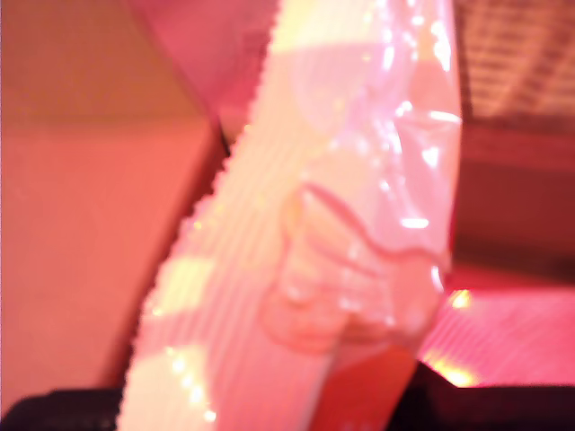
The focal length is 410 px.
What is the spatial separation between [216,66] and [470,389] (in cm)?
26.0

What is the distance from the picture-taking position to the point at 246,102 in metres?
0.251

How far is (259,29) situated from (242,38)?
0.015 meters

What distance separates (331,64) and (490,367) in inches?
5.69

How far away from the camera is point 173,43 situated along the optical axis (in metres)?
0.290

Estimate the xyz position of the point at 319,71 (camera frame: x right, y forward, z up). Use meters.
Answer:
(0.004, 0.070, 0.025)

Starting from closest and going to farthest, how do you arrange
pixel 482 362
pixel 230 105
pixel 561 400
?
pixel 561 400 < pixel 482 362 < pixel 230 105

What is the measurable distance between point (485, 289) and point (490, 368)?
0.033 meters

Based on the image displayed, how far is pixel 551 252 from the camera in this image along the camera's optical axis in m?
0.178

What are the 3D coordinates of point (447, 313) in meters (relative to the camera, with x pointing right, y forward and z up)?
(0.065, 0.172, -0.039)

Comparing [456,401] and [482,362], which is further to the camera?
[482,362]

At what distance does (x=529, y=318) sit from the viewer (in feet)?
0.555

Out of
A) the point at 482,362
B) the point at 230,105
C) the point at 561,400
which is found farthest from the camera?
the point at 230,105

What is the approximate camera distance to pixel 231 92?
0.843ft

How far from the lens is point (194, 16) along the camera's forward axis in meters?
0.305

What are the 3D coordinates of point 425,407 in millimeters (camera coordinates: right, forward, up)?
(19, 58, -27)

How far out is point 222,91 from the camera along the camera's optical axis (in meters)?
0.258

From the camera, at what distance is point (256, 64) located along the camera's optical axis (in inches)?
10.61

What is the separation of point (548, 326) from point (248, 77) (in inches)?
8.39

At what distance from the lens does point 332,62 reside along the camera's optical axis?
0.070 meters

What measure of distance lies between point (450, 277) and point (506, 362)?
0.039 m

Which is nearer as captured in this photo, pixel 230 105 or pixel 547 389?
pixel 547 389

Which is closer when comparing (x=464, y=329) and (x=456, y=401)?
(x=456, y=401)
